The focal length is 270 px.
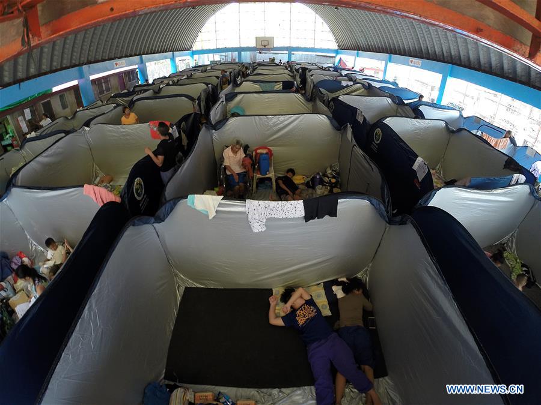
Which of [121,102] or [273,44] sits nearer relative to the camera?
[121,102]

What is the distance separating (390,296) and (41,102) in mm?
11597

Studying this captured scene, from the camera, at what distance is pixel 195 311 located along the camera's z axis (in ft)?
9.61

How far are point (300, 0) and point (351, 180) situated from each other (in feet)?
12.4

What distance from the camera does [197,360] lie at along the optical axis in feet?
8.38

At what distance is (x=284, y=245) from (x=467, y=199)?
6.52ft

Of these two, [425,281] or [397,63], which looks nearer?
[425,281]

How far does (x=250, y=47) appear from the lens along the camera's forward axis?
23.6 m

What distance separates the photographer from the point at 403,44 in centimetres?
1330

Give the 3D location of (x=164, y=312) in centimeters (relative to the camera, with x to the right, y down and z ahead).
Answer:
(-105, 110, 270)

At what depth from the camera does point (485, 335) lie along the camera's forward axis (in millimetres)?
1589

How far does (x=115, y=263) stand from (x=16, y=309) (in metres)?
1.65

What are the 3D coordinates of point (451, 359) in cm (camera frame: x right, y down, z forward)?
(113, 98, 169)

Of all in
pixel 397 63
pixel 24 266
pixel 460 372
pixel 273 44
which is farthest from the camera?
pixel 273 44

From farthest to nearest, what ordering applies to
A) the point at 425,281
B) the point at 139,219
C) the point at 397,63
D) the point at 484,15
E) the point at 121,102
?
the point at 397,63
the point at 121,102
the point at 484,15
the point at 139,219
the point at 425,281

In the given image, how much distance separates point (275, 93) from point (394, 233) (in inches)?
181

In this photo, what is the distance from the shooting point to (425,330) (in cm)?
195

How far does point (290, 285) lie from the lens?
9.91 ft

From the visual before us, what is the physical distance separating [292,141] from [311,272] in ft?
8.70

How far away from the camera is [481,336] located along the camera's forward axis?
161 centimetres

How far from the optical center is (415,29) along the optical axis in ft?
37.7

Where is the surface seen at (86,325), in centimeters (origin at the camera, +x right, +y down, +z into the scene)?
(-118, 79, 174)

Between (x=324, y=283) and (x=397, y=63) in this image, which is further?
(x=397, y=63)
